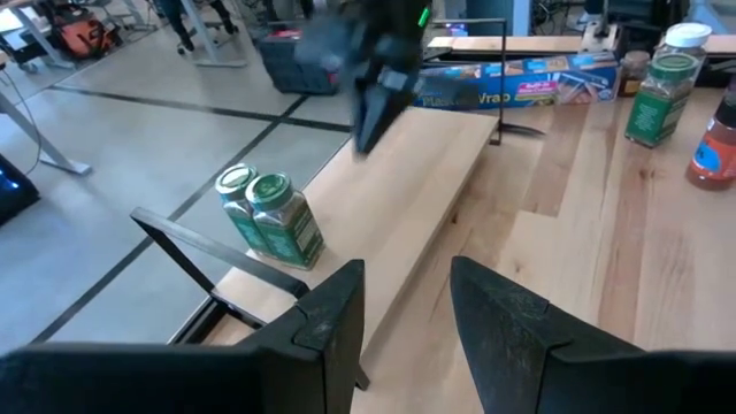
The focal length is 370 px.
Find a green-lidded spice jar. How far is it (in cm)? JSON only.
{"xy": [665, 90], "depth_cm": 43.4}
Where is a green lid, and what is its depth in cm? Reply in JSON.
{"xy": [269, 191], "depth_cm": 34.8}
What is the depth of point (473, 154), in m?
0.492
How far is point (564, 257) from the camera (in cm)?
40.6
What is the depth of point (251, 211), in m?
0.371
